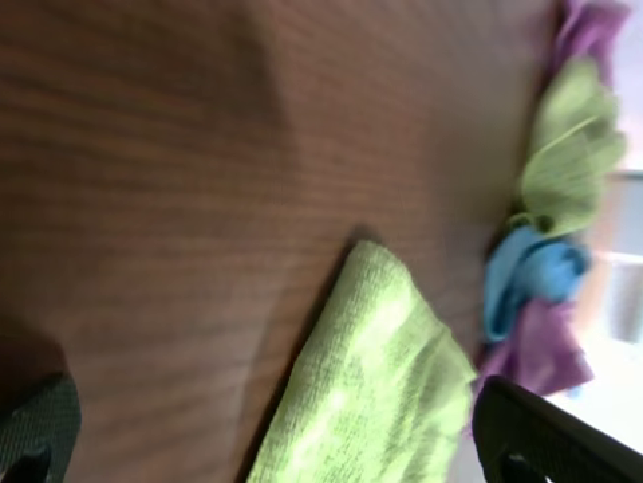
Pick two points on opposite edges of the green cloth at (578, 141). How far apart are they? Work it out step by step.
True span ≈ 17.1 cm
Edge pixels: (555, 235), (597, 67)
Span in the image = √((597 − 555)² + (235 − 67)²) = 173 px
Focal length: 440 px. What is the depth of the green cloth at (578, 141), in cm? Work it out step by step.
Depth = focal length × true span / span in the image = 440 × 17.1 / 173 = 43.5 cm
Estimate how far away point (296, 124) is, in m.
0.15
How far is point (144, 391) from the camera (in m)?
0.12
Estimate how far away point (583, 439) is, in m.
0.07
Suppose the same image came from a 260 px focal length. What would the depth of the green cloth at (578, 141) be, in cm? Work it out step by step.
Depth = focal length × true span / span in the image = 260 × 17.1 / 173 = 25.7 cm
